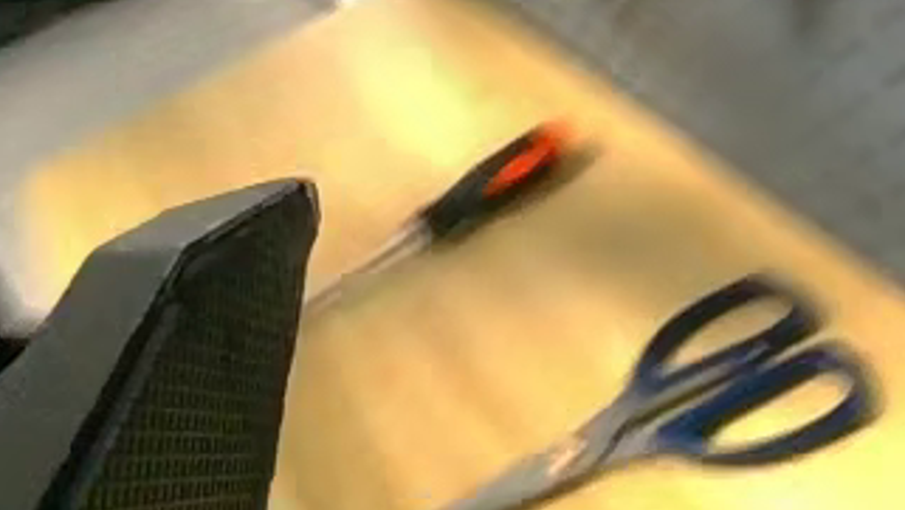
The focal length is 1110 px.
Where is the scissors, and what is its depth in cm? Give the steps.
Position in the image: (678, 398)
Opposite edges: (449, 505), (827, 343)
Size in pixels = sqrt((827 - 449)**2 + (505 - 343)**2) = 411 px
True size ~ 15.2 cm
Distance from the camera = focal length * true size / size in pixels = 1110 * 15.2 / 411 = 41.1 cm
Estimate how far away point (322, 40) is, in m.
0.71
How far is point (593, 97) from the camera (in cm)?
58.1
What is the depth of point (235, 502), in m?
0.08
